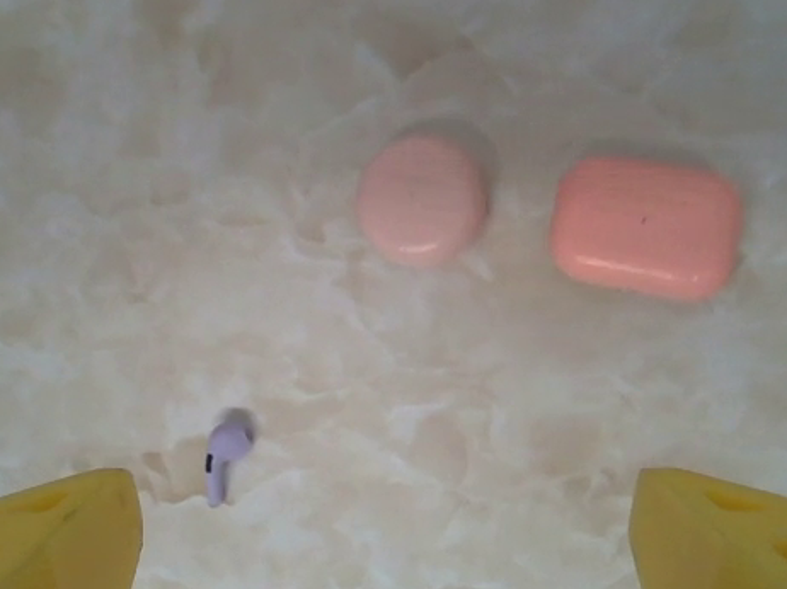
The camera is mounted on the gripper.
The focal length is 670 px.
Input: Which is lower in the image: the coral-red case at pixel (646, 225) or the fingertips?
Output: the fingertips
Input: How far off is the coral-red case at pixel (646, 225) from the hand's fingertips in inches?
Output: about 6.2 inches
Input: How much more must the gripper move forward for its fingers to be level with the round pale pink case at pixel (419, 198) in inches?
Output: about 6.3 inches
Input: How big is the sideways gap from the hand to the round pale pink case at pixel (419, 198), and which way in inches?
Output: right 0.5 inches
